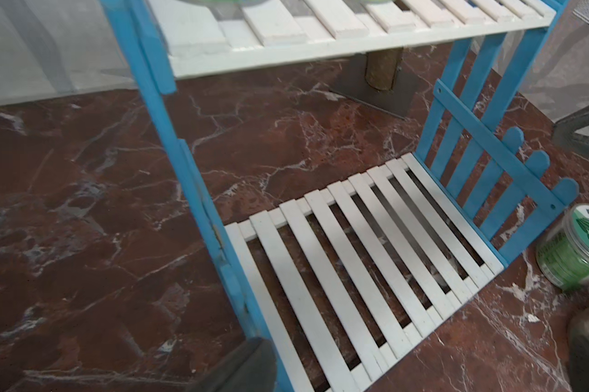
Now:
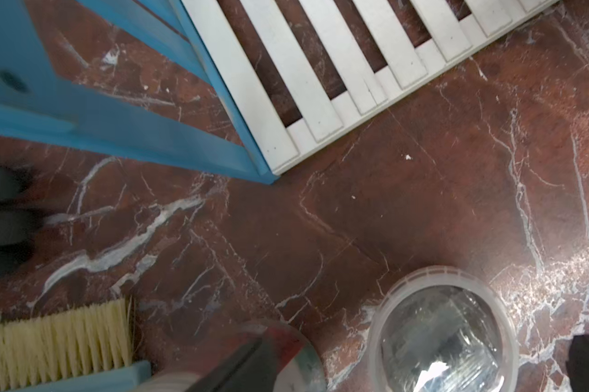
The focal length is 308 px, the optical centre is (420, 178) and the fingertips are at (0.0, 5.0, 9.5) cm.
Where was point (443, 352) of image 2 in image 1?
out of view
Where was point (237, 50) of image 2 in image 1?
[284, 333]
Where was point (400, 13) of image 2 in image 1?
[388, 302]
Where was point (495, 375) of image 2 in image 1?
out of view
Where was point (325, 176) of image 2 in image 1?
out of view
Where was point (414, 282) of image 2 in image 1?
out of view
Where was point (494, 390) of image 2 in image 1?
out of view
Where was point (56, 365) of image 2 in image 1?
out of view
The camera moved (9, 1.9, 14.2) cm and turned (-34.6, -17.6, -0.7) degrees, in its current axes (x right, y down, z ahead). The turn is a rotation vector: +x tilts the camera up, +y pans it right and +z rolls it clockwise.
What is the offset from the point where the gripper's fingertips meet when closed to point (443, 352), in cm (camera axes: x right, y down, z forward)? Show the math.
Same point in image 1: out of view, so can't triangulate
Estimated depth ≈ 14.0 cm
Right of the camera ≈ 1.0 cm
Down from the camera ≈ 7.4 cm
From the fingertips = (right, down, depth) - fingertips = (1.0, 7.4, 14.0) - (0.0, 5.0, 9.5) = (1.0, 2.4, 4.5) cm
Between the fingers? no
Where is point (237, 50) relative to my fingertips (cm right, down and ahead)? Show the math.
Same point in image 1: (284, 333)
Lens distortion: small
With the camera's turn undone = (284, 333) rotated by (34.6, 17.6, 0.7) degrees = (395, 130)
Shift in x = 395 - 237 = 158 px
Pixels from centre = 395 - 420 = -25 px
Depth = (focal length · move right - pixels from centre · move ahead) / shift = (308 · 9 - (-25) · 14.2) / 158 = (2772 - (-355)) / 158 = 3127 / 158 = 19.8 cm
Right of the camera ≈ -11.8 cm
Down from the camera ≈ -7.7 cm
From the fingertips = (right, down, depth) - fingertips = (-11.8, -7.7, 19.8) - (0.0, 5.0, 9.5) = (-11.8, -12.7, 10.3) cm
Between the fingers? no
